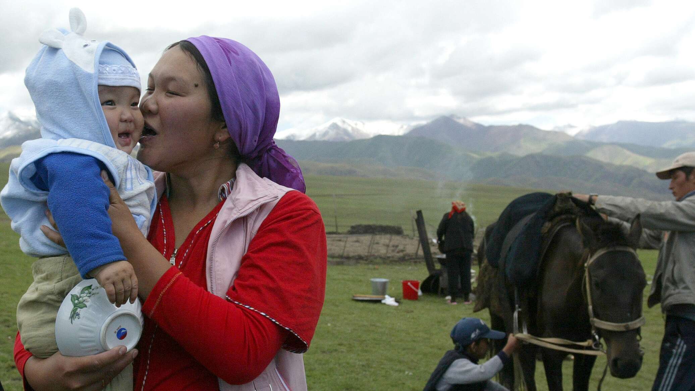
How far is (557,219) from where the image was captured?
4.66m

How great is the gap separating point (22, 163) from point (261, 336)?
69 centimetres

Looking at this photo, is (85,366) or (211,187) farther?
(211,187)

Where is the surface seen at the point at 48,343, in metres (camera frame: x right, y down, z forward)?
(-0.70, 0.35, 1.38)

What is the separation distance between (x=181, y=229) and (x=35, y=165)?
396 millimetres

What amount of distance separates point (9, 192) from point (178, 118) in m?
0.44

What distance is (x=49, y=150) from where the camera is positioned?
53.7 inches

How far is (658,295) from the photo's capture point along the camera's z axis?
15.6 feet

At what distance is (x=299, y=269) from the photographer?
4.73 ft

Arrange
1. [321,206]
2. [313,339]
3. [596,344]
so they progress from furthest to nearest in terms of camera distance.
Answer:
[321,206]
[313,339]
[596,344]

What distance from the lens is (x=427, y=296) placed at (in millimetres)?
12344

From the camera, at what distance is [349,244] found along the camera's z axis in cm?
1952

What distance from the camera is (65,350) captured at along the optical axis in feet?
4.40

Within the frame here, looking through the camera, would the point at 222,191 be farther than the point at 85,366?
Yes

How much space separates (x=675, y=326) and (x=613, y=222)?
106 cm

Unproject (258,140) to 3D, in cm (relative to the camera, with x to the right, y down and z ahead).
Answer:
(-26, -16, 172)

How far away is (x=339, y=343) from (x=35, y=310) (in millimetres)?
6854

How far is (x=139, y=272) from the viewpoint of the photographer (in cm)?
133

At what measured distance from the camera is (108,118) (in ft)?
5.02

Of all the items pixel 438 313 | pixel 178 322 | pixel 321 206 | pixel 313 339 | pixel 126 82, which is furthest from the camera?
pixel 321 206

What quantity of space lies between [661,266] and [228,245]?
14.1 ft

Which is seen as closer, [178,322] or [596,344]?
[178,322]

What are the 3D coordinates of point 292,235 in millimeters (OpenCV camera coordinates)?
(-136, 100, 1460)
